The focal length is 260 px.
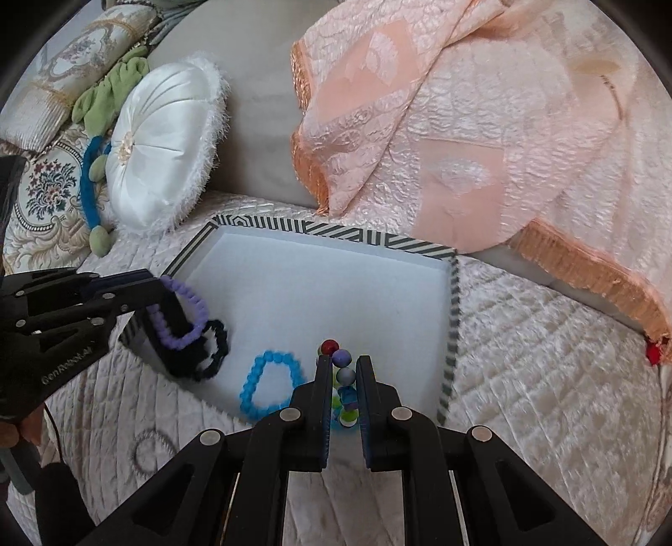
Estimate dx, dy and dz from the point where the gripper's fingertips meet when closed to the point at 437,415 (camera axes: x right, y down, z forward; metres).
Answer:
(0.073, 0.051, 0.039)

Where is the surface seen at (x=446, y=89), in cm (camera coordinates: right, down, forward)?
(11.7, -22.6, 19.4)

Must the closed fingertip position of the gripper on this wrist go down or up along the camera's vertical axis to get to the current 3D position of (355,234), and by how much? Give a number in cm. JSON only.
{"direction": "up", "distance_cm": 10.8}

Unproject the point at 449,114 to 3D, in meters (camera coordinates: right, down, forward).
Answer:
(0.119, -0.196, 0.207)

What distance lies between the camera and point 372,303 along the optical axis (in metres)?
0.26

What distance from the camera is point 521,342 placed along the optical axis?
0.22m

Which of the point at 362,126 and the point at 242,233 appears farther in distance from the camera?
the point at 242,233

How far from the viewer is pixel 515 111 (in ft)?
0.54

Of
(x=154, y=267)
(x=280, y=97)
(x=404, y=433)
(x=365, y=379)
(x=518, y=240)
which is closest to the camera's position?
(x=404, y=433)

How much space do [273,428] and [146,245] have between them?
480 mm

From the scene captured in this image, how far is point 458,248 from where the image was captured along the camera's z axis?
284 mm

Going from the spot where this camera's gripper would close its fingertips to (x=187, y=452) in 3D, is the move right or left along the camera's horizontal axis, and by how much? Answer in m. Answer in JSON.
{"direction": "left", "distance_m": 0.041}

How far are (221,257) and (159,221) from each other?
6.85 inches

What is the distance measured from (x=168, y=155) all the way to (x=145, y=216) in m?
0.12

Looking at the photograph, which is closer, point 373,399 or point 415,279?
point 373,399

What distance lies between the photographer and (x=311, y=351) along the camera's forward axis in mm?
233

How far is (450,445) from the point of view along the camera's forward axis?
0.06m

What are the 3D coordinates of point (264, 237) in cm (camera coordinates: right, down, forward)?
(-10.2, -8.4, 33.9)

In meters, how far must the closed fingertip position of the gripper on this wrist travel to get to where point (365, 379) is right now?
0.04

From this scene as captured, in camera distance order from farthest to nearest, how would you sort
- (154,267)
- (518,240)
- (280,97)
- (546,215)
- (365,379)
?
(154,267) → (280,97) → (518,240) → (546,215) → (365,379)

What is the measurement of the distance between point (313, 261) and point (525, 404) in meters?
0.28

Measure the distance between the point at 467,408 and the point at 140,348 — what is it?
13.86 inches

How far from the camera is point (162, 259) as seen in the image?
0.35 m

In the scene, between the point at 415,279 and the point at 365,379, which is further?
the point at 415,279

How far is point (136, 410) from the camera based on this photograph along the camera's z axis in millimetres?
195

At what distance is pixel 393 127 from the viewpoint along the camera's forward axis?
242 millimetres

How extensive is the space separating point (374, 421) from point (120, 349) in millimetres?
344
